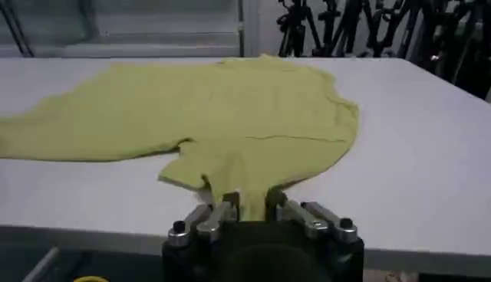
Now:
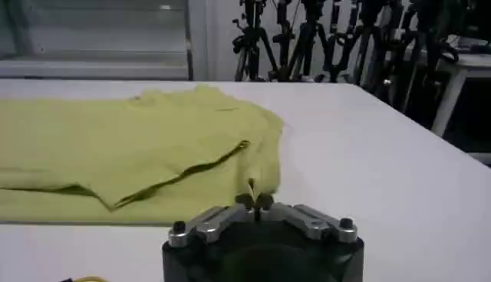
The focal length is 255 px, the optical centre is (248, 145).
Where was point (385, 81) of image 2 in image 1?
[433, 57]
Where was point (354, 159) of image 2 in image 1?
[404, 113]
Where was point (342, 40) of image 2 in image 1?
[388, 15]
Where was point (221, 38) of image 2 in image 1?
[265, 18]
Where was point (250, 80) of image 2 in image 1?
[295, 57]
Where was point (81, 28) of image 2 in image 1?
[139, 12]
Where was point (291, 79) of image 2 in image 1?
[334, 56]
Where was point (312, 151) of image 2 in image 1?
[368, 107]
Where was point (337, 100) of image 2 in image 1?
[386, 70]
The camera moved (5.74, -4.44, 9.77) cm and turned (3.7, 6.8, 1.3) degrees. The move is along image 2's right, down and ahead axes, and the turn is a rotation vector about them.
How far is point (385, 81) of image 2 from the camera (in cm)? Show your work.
In image 1: (433, 57)
Lens distortion: small
With the camera's turn undone = (433, 57) rotated by (-3.7, -6.8, -1.3) degrees = (386, 77)
Parallax in y = 77 - 81 = -4 px, too small to triangulate
Depth: about 108.3 cm
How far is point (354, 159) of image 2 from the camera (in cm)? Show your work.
In image 1: (404, 113)
Lens distortion: small
With the camera's turn undone = (404, 113) rotated by (-3.7, -6.8, -1.3) degrees = (364, 128)
Parallax in y = 128 - 159 = -31 px
Pixels from centre = 128 - 145 = -17 px
Depth = (focal length * move down - pixels from centre * move ahead) / parallax = (255 * (-4.44) - (-17) * 9.77) / (-31) = (-1132.2 - (-166.09)) / (-31) = -966.11 / (-31) = 31.2 cm
